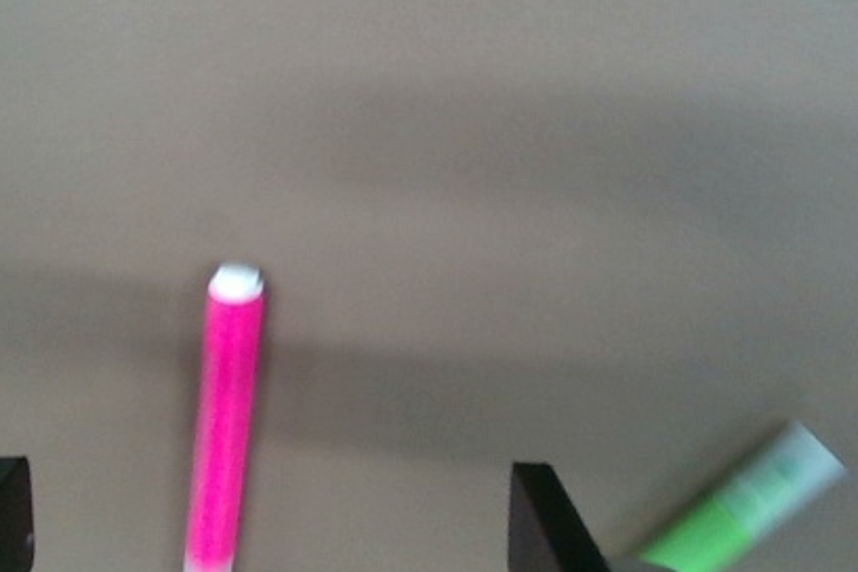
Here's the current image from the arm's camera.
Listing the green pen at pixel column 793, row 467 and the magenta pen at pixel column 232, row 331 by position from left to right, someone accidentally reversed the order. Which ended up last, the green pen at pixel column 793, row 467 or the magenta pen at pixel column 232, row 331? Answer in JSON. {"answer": "the magenta pen"}
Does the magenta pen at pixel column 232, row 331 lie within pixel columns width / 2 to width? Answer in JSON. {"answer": "no"}
